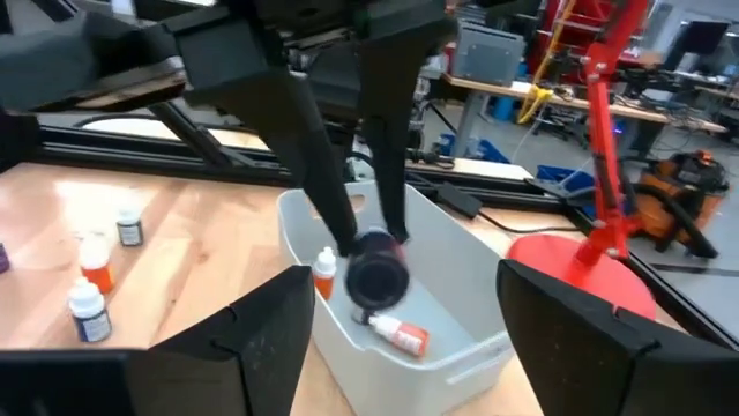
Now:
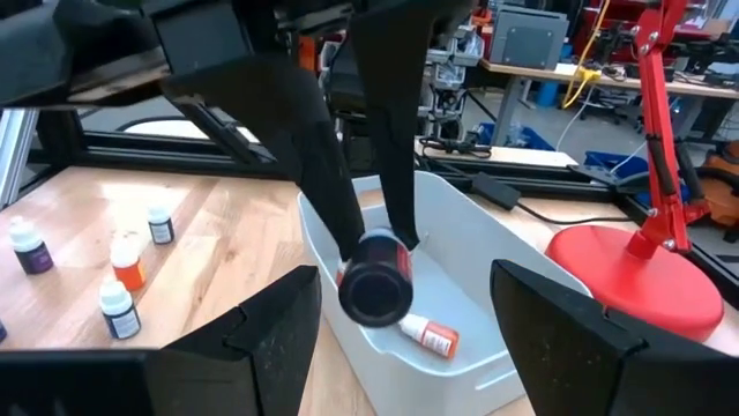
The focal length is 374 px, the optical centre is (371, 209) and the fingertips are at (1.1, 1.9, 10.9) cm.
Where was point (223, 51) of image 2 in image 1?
[241, 65]
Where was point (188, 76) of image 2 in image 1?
[214, 88]
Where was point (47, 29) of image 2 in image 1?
[77, 42]
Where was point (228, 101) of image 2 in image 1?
[244, 110]
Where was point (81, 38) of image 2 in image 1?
[104, 51]
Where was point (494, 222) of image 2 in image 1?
[462, 229]
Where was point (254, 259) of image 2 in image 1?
[228, 262]
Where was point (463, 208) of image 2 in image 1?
[433, 215]
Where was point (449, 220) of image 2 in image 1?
[419, 226]
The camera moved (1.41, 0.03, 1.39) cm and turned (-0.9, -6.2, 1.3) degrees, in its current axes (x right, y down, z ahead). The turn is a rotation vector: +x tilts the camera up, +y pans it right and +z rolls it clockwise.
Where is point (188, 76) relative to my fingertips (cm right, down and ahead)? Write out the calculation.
Match in image 1: (214, 88)
Lens distortion: small
With the camera's turn undone = (214, 88) rotated by (0.9, 6.2, -1.3) degrees = (256, 89)
Parallax in x = 256 - 188 = 68 px
Pixels from centre = 256 - 371 = -115 px
Depth = (focal length × move right - pixels from centre × move ahead) / parallax = (374 × 1.41 - (-115) × 1.39) / 68 = (527.34 - (-159.85)) / 68 = 687.19 / 68 = 10.1 cm
Right of the camera = (x - centre x) × depth / focal length = (188 - 371) × 10.1 / 374 = -4.9 cm
Down from the camera = (y - centre y) × depth / focal length = (76 - 209) × 10.1 / 374 = -3.6 cm
From the fingertips = (right, down, depth) - fingertips = (-4.9, -3.6, 10.1) - (1.1, 1.9, 10.9) = (-6.0, -5.5, -0.8) cm
Would the fingertips close on that exact spot? no
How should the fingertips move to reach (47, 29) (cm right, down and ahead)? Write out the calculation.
Match in image 1: (77, 42)
Lens distortion: small
With the camera's turn undone = (77, 42) rotated by (0.9, 6.2, -1.3) degrees = (133, 53)
Parallax in x = 133 - 47 = 86 px
Pixels from centre = 133 - 371 = -238 px
Depth = (focal length × move right - pixels from centre × move ahead) / parallax = (374 × 1.41 - (-238) × 1.39) / 86 = (527.34 - (-330.82)) / 86 = 858.16 / 86 = 10.0 cm
Right of the camera = (x - centre x) × depth / focal length = (47 - 371) × 10.0 / 374 = -8.7 cm
Down from the camera = (y - centre y) × depth / focal length = (29 - 209) × 10.0 / 374 = -4.8 cm
From the fingertips = (right, down, depth) - fingertips = (-8.7, -4.8, 10.0) - (1.1, 1.9, 10.9) = (-9.8, -6.7, -0.9) cm
Would the fingertips close on that exact spot? no
